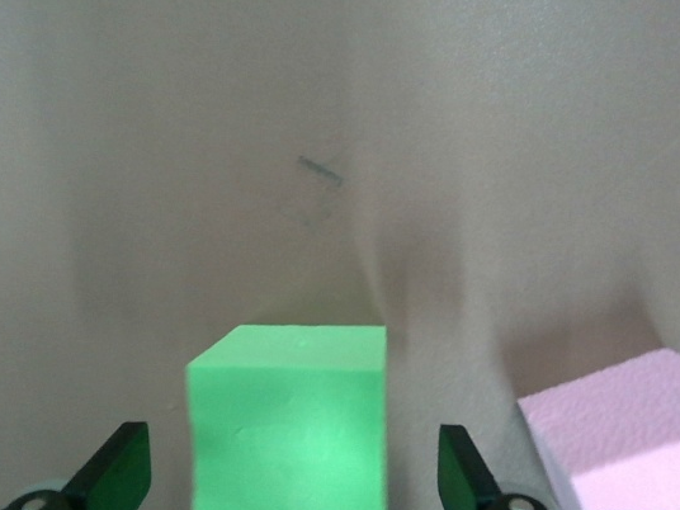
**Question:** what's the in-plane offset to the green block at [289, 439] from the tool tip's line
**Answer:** Left by 0.0 in and up by 0.4 in.

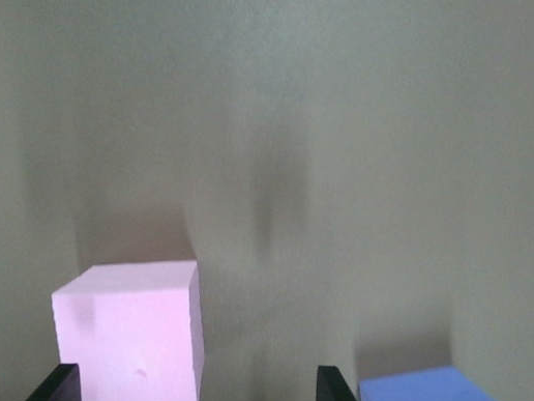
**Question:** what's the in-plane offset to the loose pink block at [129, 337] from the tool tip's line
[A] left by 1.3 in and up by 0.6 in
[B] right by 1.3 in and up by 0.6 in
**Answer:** A

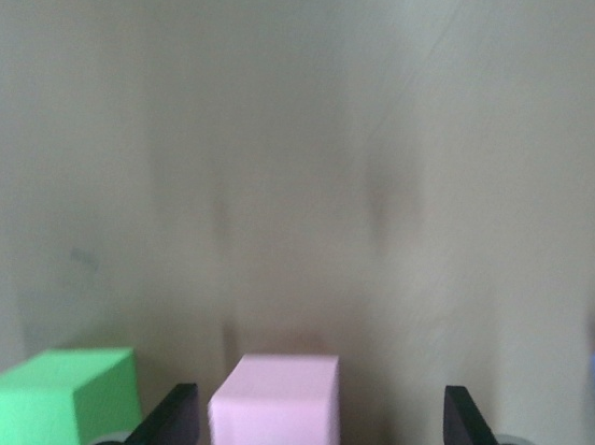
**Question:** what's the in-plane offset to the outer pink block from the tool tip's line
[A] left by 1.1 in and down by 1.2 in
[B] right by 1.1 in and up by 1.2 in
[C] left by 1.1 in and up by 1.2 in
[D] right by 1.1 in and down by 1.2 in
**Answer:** A

